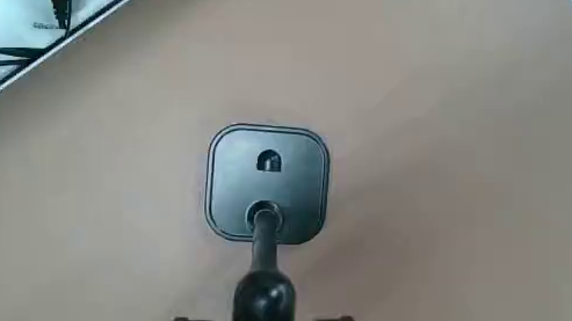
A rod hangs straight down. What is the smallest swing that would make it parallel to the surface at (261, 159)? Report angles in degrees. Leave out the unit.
82

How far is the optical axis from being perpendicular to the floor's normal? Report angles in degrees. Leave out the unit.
86

